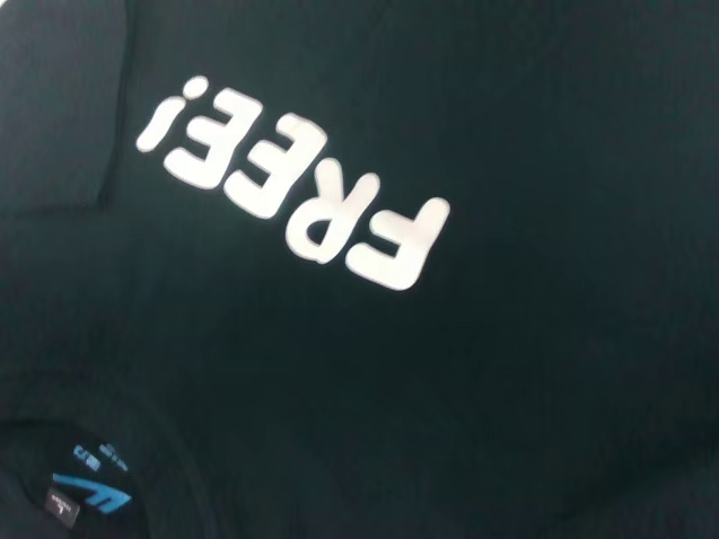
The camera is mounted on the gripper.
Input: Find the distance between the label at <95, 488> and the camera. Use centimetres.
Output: ~30.1 cm
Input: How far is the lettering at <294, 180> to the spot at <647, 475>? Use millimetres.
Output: ~197 mm
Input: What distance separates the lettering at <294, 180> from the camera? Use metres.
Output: ~0.330 m
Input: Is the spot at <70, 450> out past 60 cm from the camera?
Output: no
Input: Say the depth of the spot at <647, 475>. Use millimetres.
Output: ~245 mm
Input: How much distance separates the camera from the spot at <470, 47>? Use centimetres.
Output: ~32.9 cm
